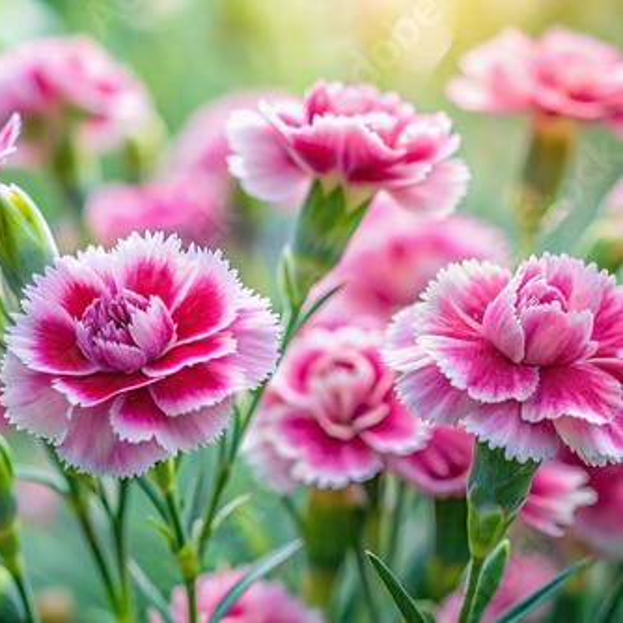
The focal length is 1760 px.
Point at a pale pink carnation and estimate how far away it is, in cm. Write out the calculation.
Location: (135, 353)
Opposite edges: (2, 403), (267, 303)
Size in pixels = √((267 − 2)² + (403 − 303)²) = 283 px
Real size ≈ 4.9 cm
Depth = focal length × real size / size in pixels = 1760 × 4.9 / 283 = 30.5 cm
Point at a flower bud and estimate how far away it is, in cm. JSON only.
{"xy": [15, 234], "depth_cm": 33.4}
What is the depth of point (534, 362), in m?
0.31
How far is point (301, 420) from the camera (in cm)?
36.4
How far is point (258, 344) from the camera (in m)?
0.31
